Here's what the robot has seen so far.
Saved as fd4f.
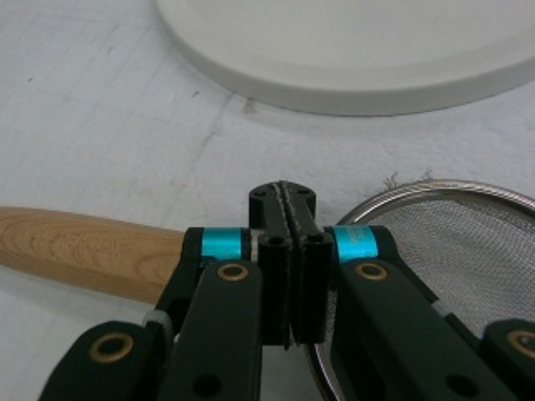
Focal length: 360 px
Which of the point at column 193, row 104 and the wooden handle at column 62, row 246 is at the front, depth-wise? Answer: The wooden handle at column 62, row 246.
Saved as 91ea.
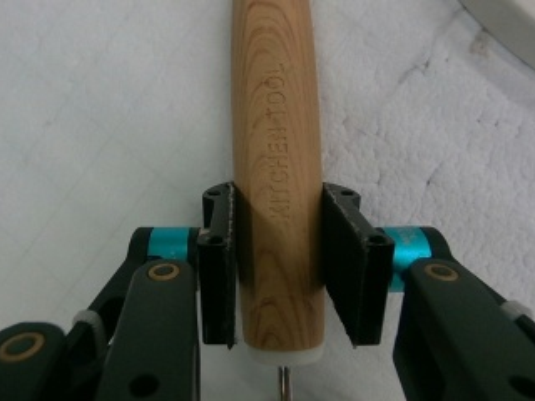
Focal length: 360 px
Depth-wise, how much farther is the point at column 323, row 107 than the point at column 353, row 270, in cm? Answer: Around 3.6 centimeters.
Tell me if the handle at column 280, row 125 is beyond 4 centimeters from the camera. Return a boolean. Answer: True
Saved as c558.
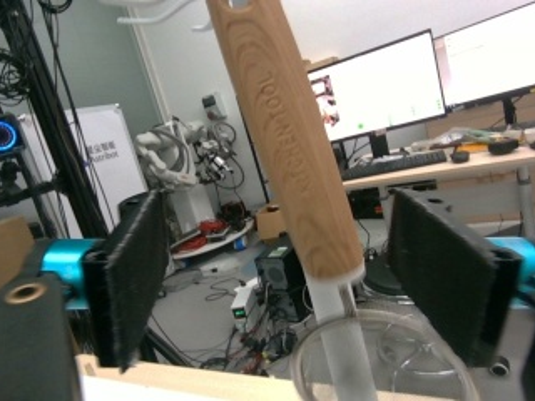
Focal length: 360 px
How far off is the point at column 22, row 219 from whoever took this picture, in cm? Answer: Around 176.0 centimeters.
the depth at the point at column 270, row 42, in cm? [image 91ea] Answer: Around 9.8 centimeters.
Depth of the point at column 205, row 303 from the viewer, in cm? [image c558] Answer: Around 216.7 centimeters.
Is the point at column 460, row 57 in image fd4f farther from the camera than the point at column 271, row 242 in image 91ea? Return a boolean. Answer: True
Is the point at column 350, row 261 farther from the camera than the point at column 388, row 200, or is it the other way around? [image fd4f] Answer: The point at column 388, row 200.
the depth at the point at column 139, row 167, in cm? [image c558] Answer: Around 238.2 centimeters.
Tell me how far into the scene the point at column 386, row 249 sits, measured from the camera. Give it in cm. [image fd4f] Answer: Around 8.0 centimeters.
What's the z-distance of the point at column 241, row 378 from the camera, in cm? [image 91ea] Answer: Around 10.9 centimeters.
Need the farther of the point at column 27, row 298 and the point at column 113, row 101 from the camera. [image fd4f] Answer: The point at column 113, row 101.
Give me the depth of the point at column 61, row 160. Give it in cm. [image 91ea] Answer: Around 11.4 centimeters.
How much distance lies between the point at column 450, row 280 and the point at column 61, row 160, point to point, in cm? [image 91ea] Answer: Around 11.4 centimeters.
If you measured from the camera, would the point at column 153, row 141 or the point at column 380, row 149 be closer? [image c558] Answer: The point at column 380, row 149.
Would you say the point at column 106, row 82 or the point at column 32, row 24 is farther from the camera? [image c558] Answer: The point at column 106, row 82.
